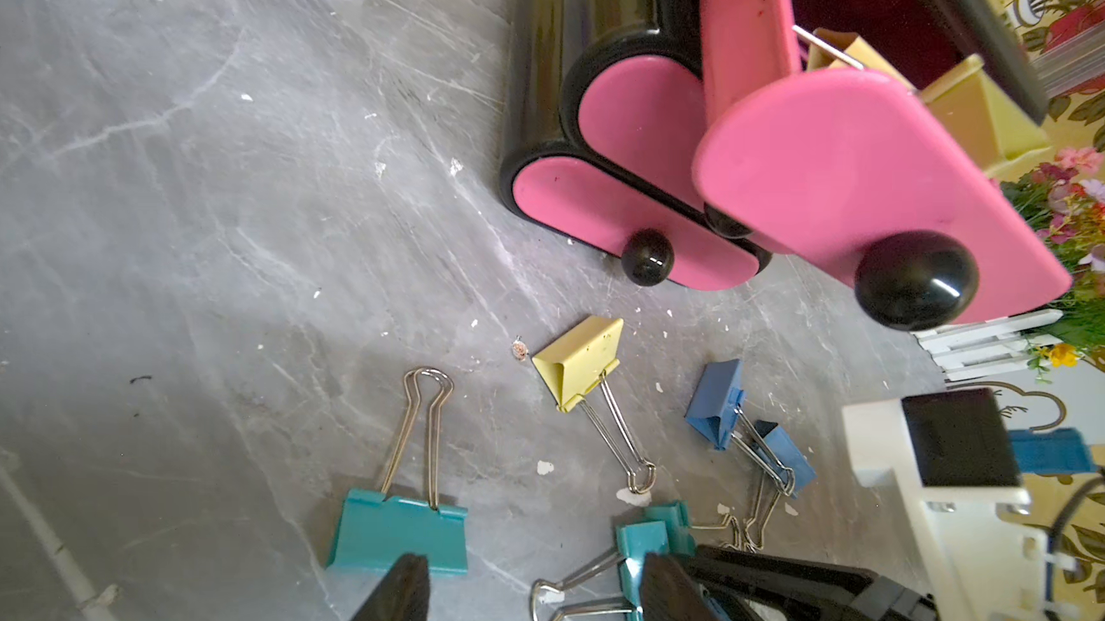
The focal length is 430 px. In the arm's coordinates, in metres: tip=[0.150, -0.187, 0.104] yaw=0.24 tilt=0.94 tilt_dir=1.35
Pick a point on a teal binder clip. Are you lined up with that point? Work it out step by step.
Teal binder clip: pixel (387, 527)
Going straight down, the gripper lands at: (409, 544)
Gap right in the picture ≈ -0.009 m
Gap up in the picture ≈ 0.006 m
Picture right, in the arm's axes = (cos(yaw), sin(yaw)) = (cos(0.24), sin(0.24)) = (0.971, 0.238)
Picture up, in the arm's axes = (-sin(yaw), cos(yaw)) = (-0.238, 0.971)
Move = gap right × picture right + gap up × picture up = -0.009 × (0.971, 0.238) + 0.006 × (-0.238, 0.971) = (-0.010, 0.004) m
New position = tip + move = (0.150, -0.187) + (-0.010, 0.004) = (0.140, -0.183) m
Length of the move = √((-0.010)² + 0.004²) = 0.011 m
Lined up (within 0.02 m)? 0.011 < 0.02, so yes
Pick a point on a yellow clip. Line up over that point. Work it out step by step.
Yellow clip: pixel (578, 360)
Going straight down, the gripper lands at: (409, 544)
Gap right in the picture ≈ 0.084 m
Gap up in the picture ≈ 0.083 m
Picture right, in the arm's axes = (cos(yaw), sin(yaw)) = (cos(0.24), sin(0.24)) = (0.971, 0.238)
Picture up, in the arm's axes = (-sin(yaw), cos(yaw)) = (-0.238, 0.971)
Move = gap right × picture right + gap up × picture up = 0.084 × (0.971, 0.238) + 0.083 × (-0.238, 0.971) = (0.062, 0.101) m
New position = tip + move = (0.150, -0.187) + (0.062, 0.101) = (0.212, -0.086) m
Length of the move = √(0.062² + 0.101²) = 0.119 m
Already lined up (within 0.02 m)? 0.119 ≥ 0.02, so no
